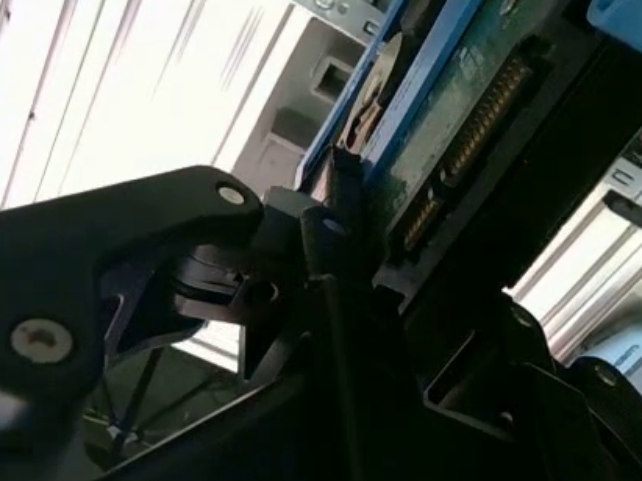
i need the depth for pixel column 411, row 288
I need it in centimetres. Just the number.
12.1
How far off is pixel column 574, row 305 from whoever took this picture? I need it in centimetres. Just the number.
56.9
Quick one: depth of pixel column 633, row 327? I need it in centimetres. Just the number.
54.1
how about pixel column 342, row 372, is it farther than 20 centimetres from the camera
no
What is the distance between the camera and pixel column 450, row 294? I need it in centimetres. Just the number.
12.0
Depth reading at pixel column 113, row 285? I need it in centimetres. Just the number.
9.1
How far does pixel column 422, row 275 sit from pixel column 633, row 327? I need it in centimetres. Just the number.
50.2
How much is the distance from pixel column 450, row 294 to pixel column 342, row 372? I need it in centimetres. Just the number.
4.7
